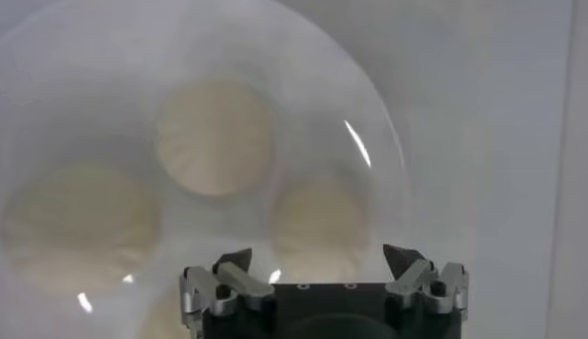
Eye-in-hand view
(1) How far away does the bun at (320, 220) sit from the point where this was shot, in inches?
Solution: It's about 10.2 inches away.
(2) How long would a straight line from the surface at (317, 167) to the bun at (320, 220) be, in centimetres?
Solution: Just about 4.3 centimetres.
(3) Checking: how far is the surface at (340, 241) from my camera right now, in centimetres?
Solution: I'd say 26.4 centimetres.
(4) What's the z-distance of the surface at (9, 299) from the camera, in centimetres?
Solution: The camera is 20.3 centimetres from the surface at (9, 299).
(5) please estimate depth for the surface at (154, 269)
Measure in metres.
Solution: Around 0.229 metres.
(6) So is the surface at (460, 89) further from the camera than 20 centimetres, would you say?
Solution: yes
